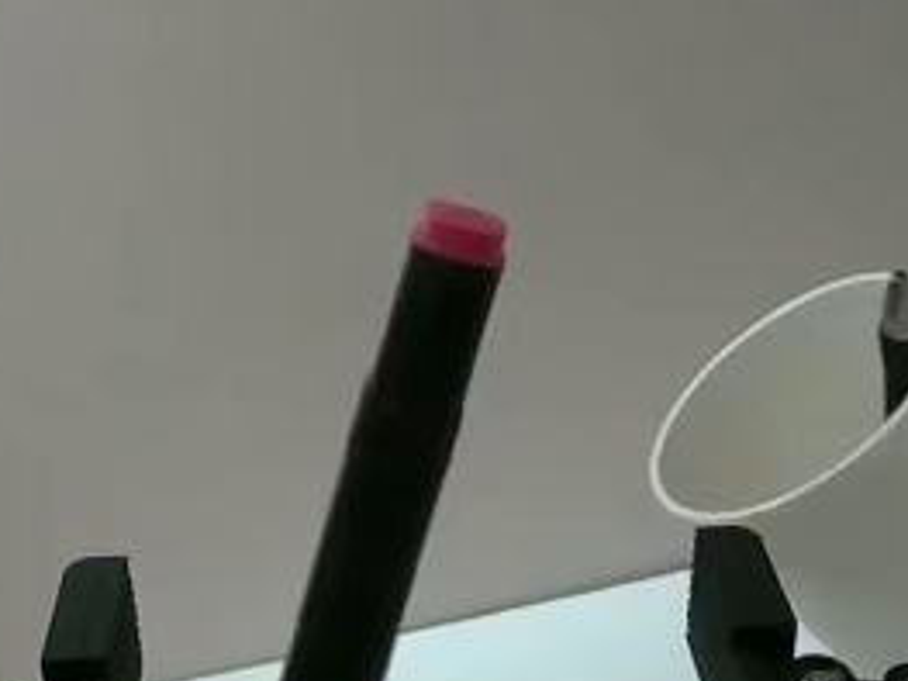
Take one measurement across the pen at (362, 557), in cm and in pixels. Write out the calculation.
Physical span: about 1.1 cm
Edge pixels: (318, 544), (414, 573)
Span in the image = sqrt((414 - 318)^2 + (573 - 544)^2) = 100 px
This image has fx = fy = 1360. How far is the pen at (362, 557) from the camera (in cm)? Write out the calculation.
Depth = focal length * physical span / span in the image = 1360 * 1.1 / 100 = 15.0 cm
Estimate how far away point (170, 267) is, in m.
0.57
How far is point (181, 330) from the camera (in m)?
0.59
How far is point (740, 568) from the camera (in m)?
0.16
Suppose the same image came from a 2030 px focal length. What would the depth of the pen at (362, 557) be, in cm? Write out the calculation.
Depth = focal length * physical span / span in the image = 2030 * 1.1 / 100 = 22.3 cm
